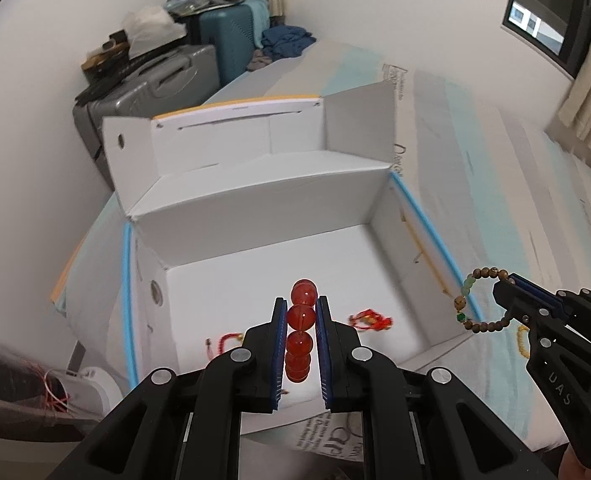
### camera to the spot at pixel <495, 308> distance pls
33.6 centimeters

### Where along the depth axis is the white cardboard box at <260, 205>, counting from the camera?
30.7 centimeters

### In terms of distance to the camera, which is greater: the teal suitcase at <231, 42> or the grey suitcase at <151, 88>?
the teal suitcase

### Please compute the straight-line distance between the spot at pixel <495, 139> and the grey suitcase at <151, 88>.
110.1 centimeters

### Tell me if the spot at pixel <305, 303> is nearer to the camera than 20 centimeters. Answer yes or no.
yes

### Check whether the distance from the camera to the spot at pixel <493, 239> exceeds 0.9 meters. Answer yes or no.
no

